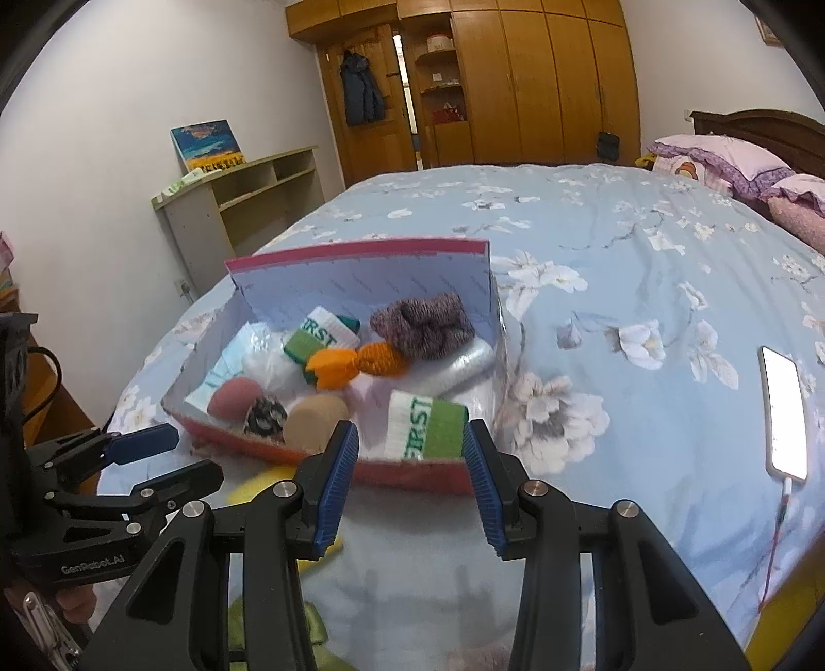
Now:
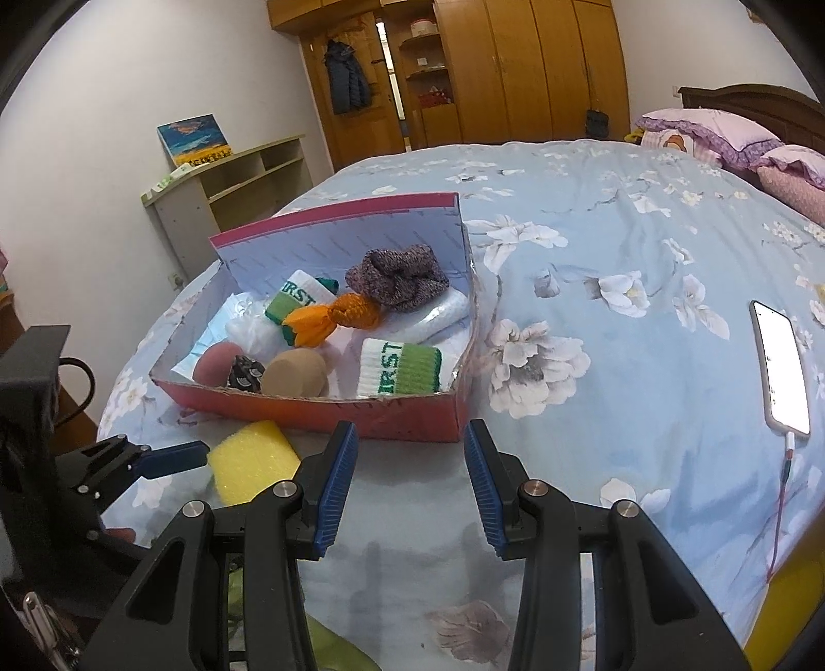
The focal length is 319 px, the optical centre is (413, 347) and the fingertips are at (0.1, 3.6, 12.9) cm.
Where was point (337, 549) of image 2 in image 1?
[359, 594]
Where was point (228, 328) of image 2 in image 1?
[245, 362]
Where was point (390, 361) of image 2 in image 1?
[419, 418]
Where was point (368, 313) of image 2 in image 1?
[395, 363]
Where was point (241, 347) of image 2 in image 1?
[258, 383]
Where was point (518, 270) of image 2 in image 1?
[541, 318]
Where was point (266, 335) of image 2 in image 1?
[285, 373]
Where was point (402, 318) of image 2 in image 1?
[427, 366]
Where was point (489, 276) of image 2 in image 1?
[512, 323]
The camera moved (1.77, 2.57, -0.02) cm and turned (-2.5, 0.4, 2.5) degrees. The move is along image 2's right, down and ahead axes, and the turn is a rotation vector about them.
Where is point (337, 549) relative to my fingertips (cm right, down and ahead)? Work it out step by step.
Same point in image 1: (359, 594)
Lens distortion: too large to triangulate
Depth ≈ 14.8 cm
Right of the camera ≈ -4.2 cm
Down from the camera ≈ 11.3 cm
Offset = (right, down, depth) - fingertips = (-4.2, 11.3, 14.8) - (0.1, 3.6, 12.9) = (-4.3, 7.7, 1.9) cm
Between the fingers? no
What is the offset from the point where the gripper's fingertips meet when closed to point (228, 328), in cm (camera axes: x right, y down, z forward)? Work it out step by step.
Same point in image 1: (245, 362)
Lens distortion: too large to triangulate
Depth ≈ 25.3 cm
Right of the camera ≈ -16.7 cm
Down from the camera ≈ -1.7 cm
Offset = (right, down, depth) - fingertips = (-16.7, -1.7, 25.3) - (0.1, 3.6, 12.9) = (-16.8, -5.3, 12.4) cm
Between the fingers? no
